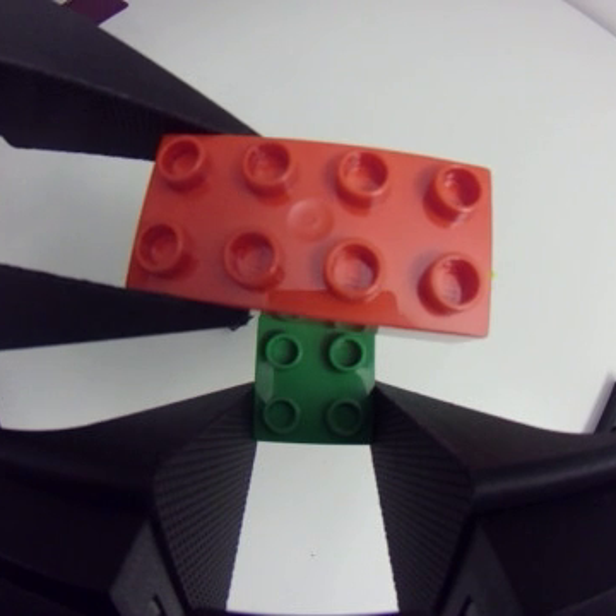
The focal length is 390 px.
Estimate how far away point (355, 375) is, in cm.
9.7
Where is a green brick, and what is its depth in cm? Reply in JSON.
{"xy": [319, 372], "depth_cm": 9.7}
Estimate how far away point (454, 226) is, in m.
0.061
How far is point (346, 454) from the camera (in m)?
0.218
